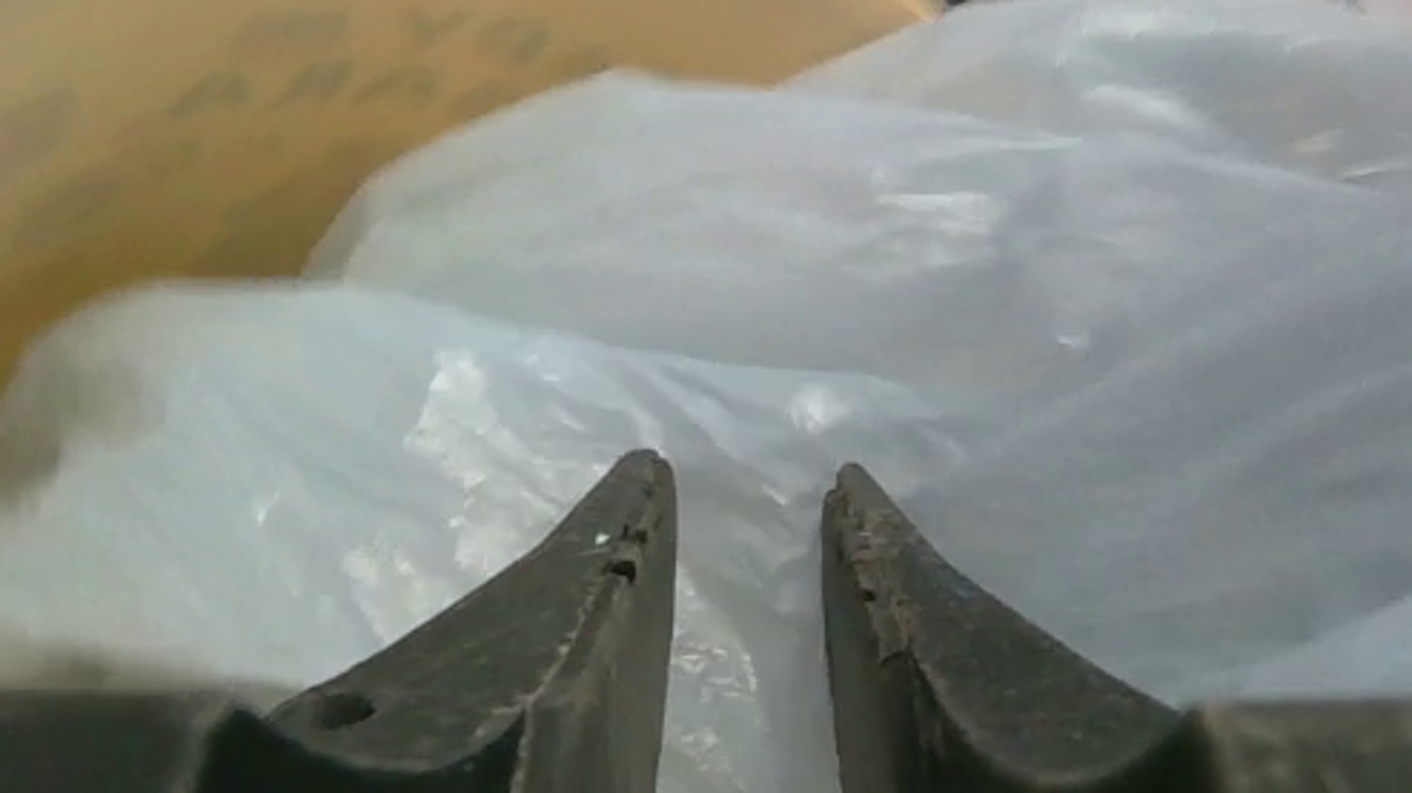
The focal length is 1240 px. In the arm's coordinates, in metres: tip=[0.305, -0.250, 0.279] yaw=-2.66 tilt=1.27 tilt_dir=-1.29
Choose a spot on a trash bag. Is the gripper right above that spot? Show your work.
Trash bag: at (1092, 299)
Spot straight below the gripper: (713, 489)
Error right in the picture ≈ 0.037 m
Error up in the picture ≈ 0.023 m
Picture right, in the arm's axes = (cos(yaw), sin(yaw)) = (cos(-2.66), sin(-2.66)) = (-0.886, -0.463)
Picture up, in the arm's axes = (-sin(yaw), cos(yaw)) = (0.463, -0.886)
Move = error right · picture right + error up · picture up = 0.037 · (-0.886, -0.463) + 0.023 · (0.463, -0.886) = (-0.022, -0.038) m
Goal = tip + move = (0.305, -0.250) + (-0.022, -0.038) = (0.283, -0.288) m
Distance to move = √((-0.022)² + (-0.038)²) = 0.044 m
Lined up (within 0.02 m)? 0.044 ≥ 0.02, so no
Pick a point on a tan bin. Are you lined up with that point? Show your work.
Tan bin: at (81, 98)
Spot straight below the gripper: (713, 489)
Error right in the picture ≈ -0.075 m
Error up in the picture ≈ 0.068 m
Picture right, in the arm's axes = (cos(yaw), sin(yaw)) = (cos(-2.66), sin(-2.66)) = (-0.886, -0.463)
Picture up, in the arm's axes = (-sin(yaw), cos(yaw)) = (0.463, -0.886)
Move = error right · picture right + error up · picture up = -0.075 · (-0.886, -0.463) + 0.068 · (0.463, -0.886) = (0.098, -0.026) m
Goal = tip + move = (0.305, -0.250) + (0.098, -0.026) = (0.403, -0.276) m
Distance to move = √(0.098² + (-0.026)²) = 0.101 m
Lined up (within 0.02 m)? 0.101 ≥ 0.02, so no
